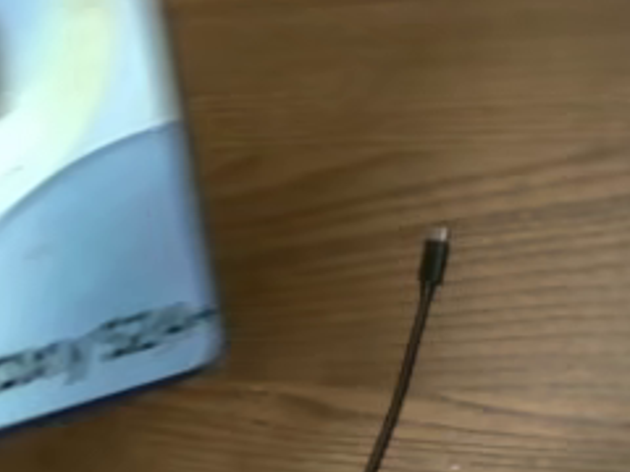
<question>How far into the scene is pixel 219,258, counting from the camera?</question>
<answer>45.0 centimeters</answer>
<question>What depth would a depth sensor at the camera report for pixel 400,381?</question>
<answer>39.8 centimeters</answer>
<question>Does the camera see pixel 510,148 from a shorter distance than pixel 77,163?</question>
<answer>Nope</answer>
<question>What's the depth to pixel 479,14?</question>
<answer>43.5 centimeters</answer>
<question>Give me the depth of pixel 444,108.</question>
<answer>42.8 centimeters</answer>
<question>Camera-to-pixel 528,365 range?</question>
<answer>38.0 centimeters</answer>
